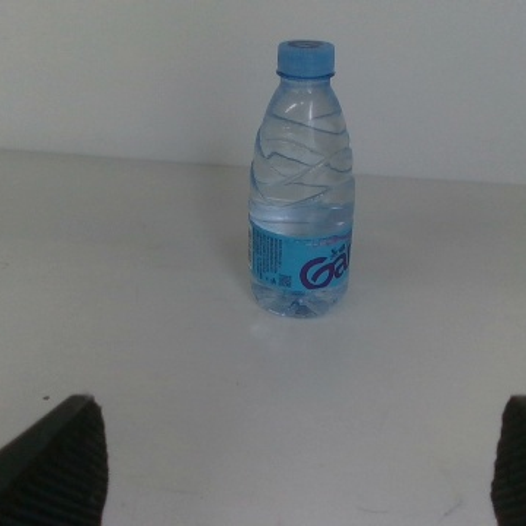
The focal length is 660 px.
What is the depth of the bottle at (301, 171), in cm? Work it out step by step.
Actual span ≈ 16.7 cm
Endpoints: (301, 41), (301, 317)
Span in pixels = 317 - 41 = 276 px
Distance from the camera = focal length * actual span / span in pixels = 660 * 16.7 / 276 = 39.9 cm
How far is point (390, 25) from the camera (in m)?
0.566
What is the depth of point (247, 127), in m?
0.629
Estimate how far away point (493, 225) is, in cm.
54.7
